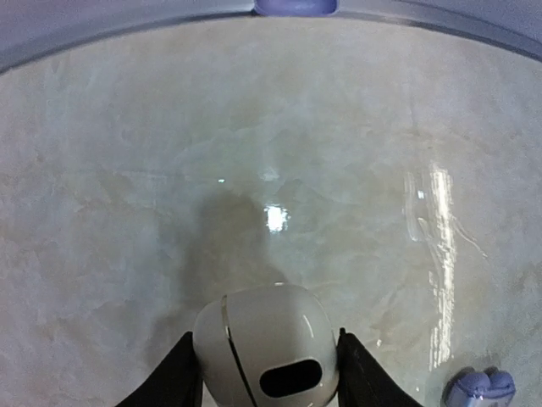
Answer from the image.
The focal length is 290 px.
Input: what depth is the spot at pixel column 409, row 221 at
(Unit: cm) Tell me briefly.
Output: Approximately 15.8 cm.
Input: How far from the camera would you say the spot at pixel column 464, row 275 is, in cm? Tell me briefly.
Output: I'd estimate 15.7 cm.
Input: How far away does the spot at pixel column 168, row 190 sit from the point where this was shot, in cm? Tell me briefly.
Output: It's roughly 15.3 cm from the lens.
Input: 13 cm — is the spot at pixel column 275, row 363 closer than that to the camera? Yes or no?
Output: Yes.
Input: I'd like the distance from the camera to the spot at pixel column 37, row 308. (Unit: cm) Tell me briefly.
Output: Somewhere near 14.1 cm.
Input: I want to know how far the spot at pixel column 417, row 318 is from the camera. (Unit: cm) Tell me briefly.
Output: About 15.3 cm.
